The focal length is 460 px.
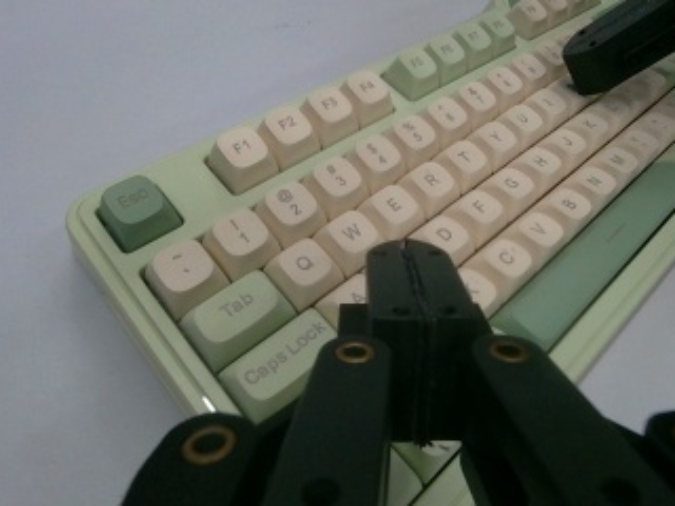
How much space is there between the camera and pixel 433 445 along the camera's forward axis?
106 millimetres

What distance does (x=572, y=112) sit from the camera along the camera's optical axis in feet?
0.644

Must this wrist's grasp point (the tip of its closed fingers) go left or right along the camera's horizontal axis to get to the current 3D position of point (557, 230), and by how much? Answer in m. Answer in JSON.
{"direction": "right", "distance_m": 0.061}

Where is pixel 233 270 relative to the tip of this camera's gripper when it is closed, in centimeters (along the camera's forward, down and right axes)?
(2.2, -0.2, -4.4)

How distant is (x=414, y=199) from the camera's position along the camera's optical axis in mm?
158

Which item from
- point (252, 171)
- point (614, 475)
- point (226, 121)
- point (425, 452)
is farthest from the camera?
point (226, 121)

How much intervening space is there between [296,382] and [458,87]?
14.4 centimetres

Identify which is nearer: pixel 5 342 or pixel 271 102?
pixel 5 342

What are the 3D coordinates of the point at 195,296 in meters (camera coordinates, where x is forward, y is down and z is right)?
(0.128, 0.012, -0.039)

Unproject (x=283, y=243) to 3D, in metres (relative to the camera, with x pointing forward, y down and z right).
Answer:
(0.144, -0.003, -0.017)

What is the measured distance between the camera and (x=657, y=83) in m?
0.209

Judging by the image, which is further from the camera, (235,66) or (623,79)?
(235,66)

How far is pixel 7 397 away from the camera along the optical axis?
0.457ft

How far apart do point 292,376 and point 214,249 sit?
0.045 m

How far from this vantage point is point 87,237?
139 mm

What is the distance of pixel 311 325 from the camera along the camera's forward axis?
12.6cm

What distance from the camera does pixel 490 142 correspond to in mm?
174

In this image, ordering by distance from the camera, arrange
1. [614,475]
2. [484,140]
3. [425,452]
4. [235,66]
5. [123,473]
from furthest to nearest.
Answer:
[235,66], [484,140], [123,473], [425,452], [614,475]

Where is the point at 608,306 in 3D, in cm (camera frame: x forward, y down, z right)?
(14.5, 1.8, 8.8)

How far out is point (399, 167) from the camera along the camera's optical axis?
162 mm

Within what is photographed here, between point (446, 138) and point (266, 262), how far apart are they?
8.6 centimetres

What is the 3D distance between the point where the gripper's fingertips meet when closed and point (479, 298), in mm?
37

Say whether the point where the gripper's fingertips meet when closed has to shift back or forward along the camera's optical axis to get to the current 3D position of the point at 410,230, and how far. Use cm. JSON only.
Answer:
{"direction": "forward", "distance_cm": 4.0}

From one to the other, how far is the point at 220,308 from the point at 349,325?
0.053m

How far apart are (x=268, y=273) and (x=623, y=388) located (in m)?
0.126

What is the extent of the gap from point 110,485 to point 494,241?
135mm

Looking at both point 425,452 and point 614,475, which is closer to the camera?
point 614,475
